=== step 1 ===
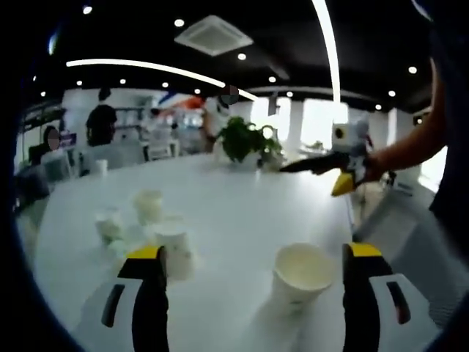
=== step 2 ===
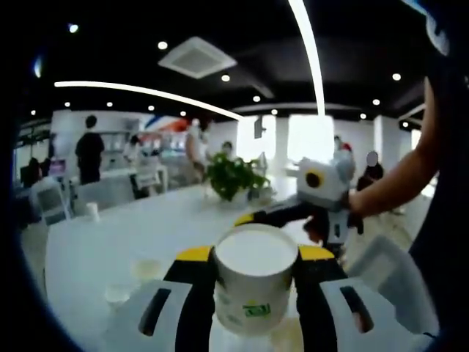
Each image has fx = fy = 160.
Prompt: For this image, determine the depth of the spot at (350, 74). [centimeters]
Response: 215.7 centimetres.

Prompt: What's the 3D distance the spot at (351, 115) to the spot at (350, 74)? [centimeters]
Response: 236.3 centimetres.

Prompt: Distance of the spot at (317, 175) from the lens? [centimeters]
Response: 19.1 centimetres.

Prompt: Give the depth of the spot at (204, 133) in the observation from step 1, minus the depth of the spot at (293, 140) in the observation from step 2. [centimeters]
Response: -356.0 centimetres.

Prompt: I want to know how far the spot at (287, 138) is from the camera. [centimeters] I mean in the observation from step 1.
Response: 530.5 centimetres.

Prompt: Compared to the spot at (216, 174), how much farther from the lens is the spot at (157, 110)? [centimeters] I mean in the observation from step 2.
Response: 340.9 centimetres.

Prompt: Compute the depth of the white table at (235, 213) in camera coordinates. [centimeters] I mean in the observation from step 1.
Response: 42.1 centimetres.

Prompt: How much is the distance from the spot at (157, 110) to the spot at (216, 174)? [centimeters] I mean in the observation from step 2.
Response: 510.2 centimetres.

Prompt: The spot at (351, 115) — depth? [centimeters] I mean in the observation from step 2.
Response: 410.2 centimetres.

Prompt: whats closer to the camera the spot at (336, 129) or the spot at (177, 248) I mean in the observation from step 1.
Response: The spot at (177, 248).

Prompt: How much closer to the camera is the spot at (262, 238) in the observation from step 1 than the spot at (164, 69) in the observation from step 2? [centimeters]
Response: 189.0 centimetres.

